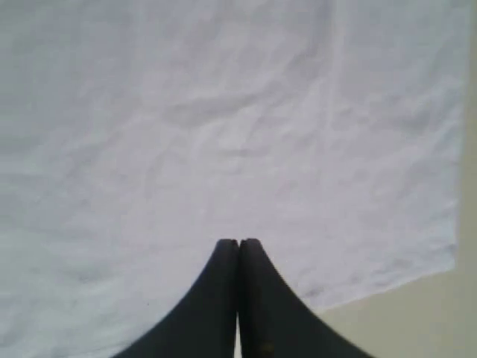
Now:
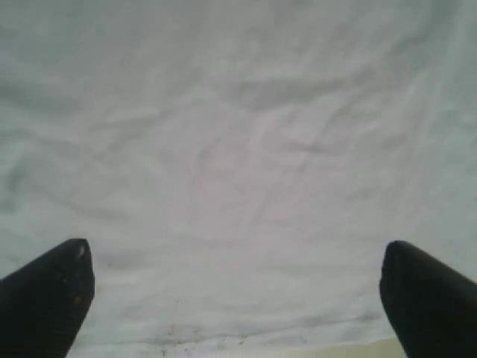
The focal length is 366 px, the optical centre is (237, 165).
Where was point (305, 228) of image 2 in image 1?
[247, 220]
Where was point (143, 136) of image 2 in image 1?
[96, 160]
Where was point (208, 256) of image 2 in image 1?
[168, 257]
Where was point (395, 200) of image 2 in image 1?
[317, 185]
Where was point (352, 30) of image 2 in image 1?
[257, 55]
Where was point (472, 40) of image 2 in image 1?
[353, 51]
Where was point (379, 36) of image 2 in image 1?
[279, 56]
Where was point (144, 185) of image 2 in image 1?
[102, 202]
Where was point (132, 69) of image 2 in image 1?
[79, 106]
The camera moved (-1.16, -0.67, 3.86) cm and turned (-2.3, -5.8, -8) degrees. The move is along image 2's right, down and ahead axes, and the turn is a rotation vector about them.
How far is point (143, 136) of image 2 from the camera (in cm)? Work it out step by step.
Match in image 1: (96, 160)
Lens distortion: small
Corrected for the turn = (96, 160) rotated by (2.3, 5.8, 8) degrees = (140, 129)
Parallax in y = 129 - 136 = -7 px, too small to triangulate
Depth by eye ≈ 18.3 cm
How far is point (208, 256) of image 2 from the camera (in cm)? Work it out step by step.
Match in image 1: (168, 257)
Lens distortion: small
Corrected for the turn = (168, 257) rotated by (2.3, 5.8, 8) degrees = (195, 233)
Parallax in y = 233 - 256 = -23 px
Pixels from centre = 233 - 165 = 68 px
Depth = (focal length · move down - pixels from centre · move ahead) / parallax = (366 · (-0.67) - 68 · 3.86) / (-23) = (-245.22 - 262.48) / (-23) = -507.7 / (-23) = 22.1 cm
